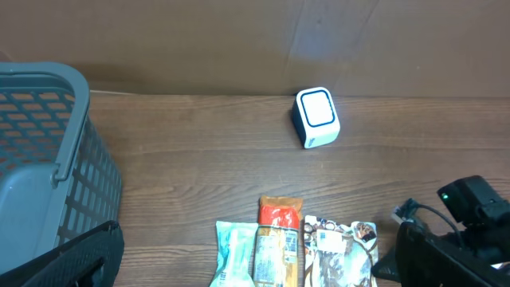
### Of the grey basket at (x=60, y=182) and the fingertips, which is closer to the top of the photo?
The grey basket at (x=60, y=182) is nearer the top of the photo than the fingertips.

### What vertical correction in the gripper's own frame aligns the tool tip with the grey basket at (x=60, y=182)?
It's 100 mm down in the gripper's frame.

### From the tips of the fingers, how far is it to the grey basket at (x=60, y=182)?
306 mm, roughly.

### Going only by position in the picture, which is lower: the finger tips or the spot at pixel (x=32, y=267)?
In the picture, the spot at pixel (x=32, y=267) appears lower than the finger tips.

